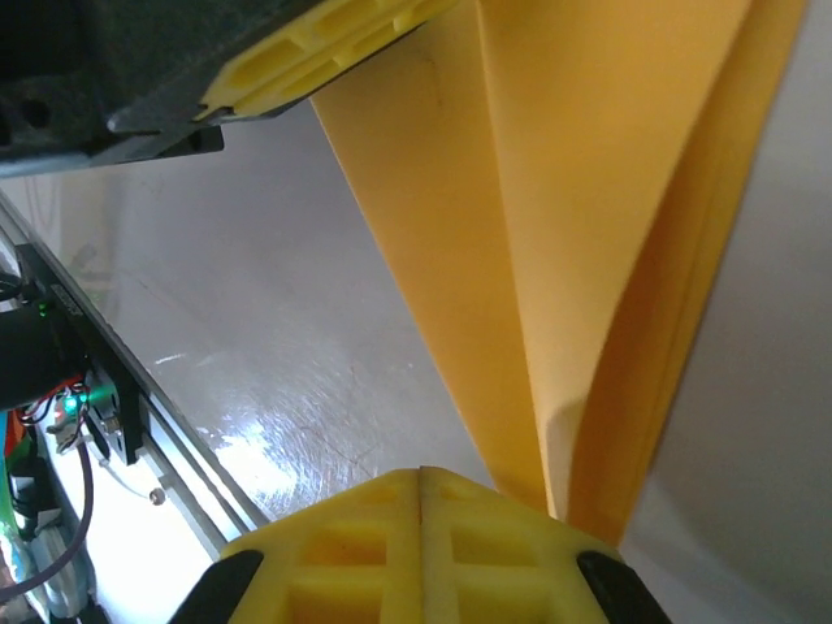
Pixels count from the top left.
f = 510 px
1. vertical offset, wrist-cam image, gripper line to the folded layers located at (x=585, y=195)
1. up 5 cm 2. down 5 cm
1
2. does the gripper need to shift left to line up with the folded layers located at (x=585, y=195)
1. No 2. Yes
1
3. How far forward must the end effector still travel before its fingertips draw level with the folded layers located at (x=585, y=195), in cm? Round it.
1 cm
